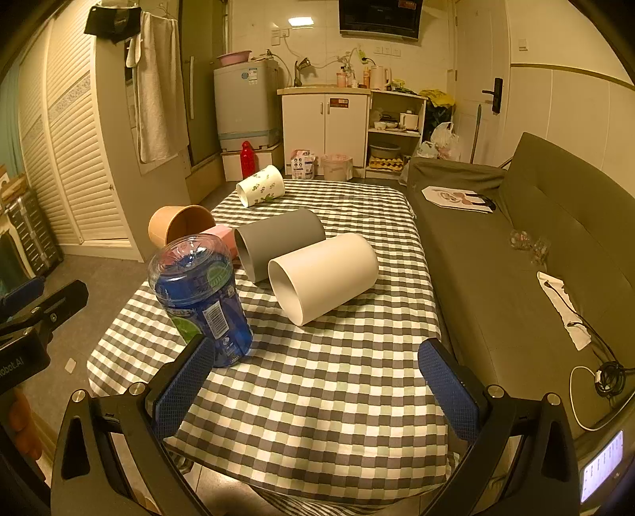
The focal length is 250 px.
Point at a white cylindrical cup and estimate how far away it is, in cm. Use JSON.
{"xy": [312, 280], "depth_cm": 21.6}
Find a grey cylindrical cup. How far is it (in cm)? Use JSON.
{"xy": [263, 241], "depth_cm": 26.4}
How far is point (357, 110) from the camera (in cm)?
165.4
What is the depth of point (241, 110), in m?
1.628
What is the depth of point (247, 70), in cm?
139.7
